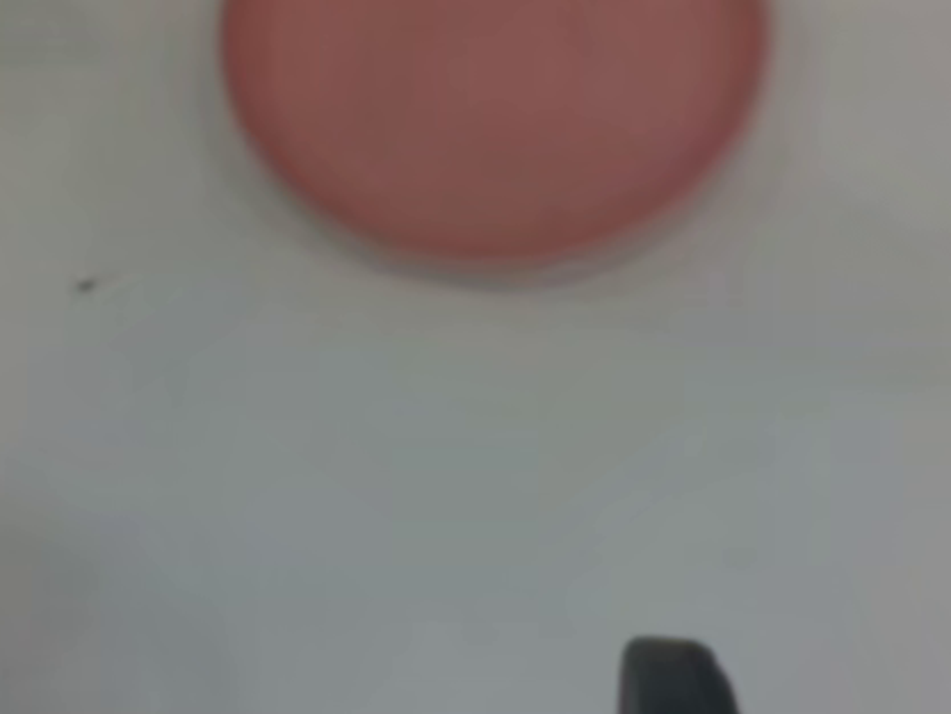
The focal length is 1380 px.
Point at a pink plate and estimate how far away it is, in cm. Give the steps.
Pixel: (493, 46)
Endpoints: (222, 51), (767, 51)
Span in the image = 767 − 222 = 545 px
Actual span ≈ 19.8 cm
Depth = focal length × actual span / span in the image = 1380 × 19.8 / 545 = 50.1 cm
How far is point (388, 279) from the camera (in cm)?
49.2
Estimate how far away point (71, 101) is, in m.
0.534
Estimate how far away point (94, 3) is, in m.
0.549
